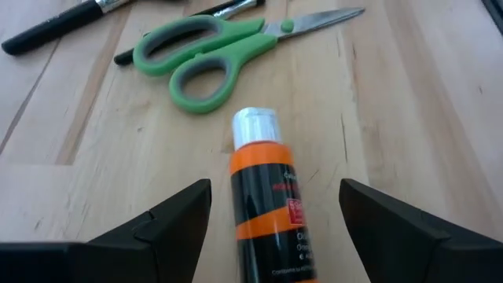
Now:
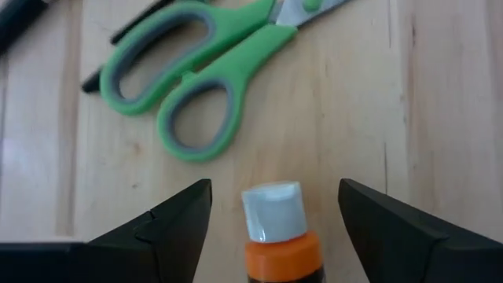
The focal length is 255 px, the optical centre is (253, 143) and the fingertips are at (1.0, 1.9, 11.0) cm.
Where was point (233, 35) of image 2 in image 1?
[234, 35]
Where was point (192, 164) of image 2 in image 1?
[191, 116]
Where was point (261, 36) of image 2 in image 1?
[253, 38]
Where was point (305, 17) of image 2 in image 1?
[283, 34]
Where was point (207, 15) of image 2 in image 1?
[216, 22]
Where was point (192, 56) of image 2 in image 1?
[204, 42]
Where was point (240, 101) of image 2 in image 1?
[235, 74]
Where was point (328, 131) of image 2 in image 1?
[299, 102]
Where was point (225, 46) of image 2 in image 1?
[227, 42]
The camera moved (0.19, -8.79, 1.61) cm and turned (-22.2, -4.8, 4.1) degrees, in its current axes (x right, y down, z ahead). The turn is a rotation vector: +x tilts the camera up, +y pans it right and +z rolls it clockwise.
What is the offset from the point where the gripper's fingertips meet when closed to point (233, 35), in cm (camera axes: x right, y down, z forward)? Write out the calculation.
Same point in image 1: (234, 35)
Lens distortion: small
Without the rotation = (234, 35) rotated by (22.2, 4.8, -4.1) degrees = (239, -111)
Shift in y = -111 − 35 = -146 px
Pixels from centre = -111 − 143 = -254 px
Depth = (focal length × move down − pixels from centre × move ahead) / shift = (255 × (-8.79) − (-254) × 1.61) / (-146) = (-2241.45 − (-408.94)) / (-146) = -1832.51 / (-146) = 12.6 cm
Right of the camera = (x − centre x) × depth / focal length = (233 − 253) × 12.6 / 255 = -1.0 cm
Down from the camera = (y − centre y) × depth / focal length = (35 − 143) × 12.6 / 255 = -5.3 cm
From the fingertips = (right, down, depth) − fingertips = (-1.0, -5.3, 12.6) − (1.0, 1.9, 11.0) = (-2.0, -7.2, 1.6) cm
Between the fingers? no
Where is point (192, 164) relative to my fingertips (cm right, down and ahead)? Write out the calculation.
Same point in image 1: (191, 116)
Lens distortion: small
Without the rotation = (191, 116) rotated by (22.2, 4.8, -4.1) degrees = (202, 12)
Shift in y = 12 − 164 = -152 px
Pixels from centre = 12 − 143 = -131 px
Depth = (focal length × move down − pixels from centre × move ahead) / shift = (255 × (-8.79) − (-131) × 1.61) / (-152) = (-2241.45 − (-210.91)) / (-152) = -2030.54 / (-152) = 13.4 cm
Right of the camera = (x − centre x) × depth / focal length = (192 − 253) × 13.4 / 255 = -3.2 cm
Down from the camera = (y − centre y) × depth / focal length = (164 − 143) × 13.4 / 255 = 1.1 cm
From the fingertips = (right, down, depth) − fingertips = (-3.2, 1.1, 13.4) − (1.0, 1.9, 11.0) = (-4.2, -0.8, 2.4) cm
Between the fingers? no
